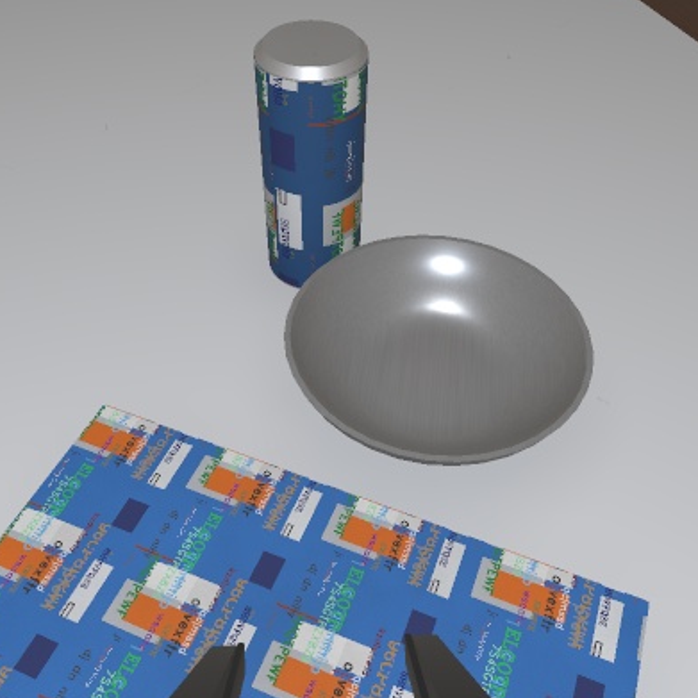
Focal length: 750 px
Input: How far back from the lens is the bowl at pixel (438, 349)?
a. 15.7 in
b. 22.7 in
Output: a.
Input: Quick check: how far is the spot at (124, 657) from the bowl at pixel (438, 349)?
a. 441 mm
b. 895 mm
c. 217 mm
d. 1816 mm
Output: c.
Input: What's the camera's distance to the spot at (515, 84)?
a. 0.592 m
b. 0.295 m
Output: a.
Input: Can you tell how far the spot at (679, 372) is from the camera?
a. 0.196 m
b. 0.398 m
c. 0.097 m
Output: b.
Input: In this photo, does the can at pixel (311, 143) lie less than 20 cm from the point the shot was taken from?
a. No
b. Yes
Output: a.
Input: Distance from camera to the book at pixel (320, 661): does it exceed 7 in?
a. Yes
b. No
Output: a.
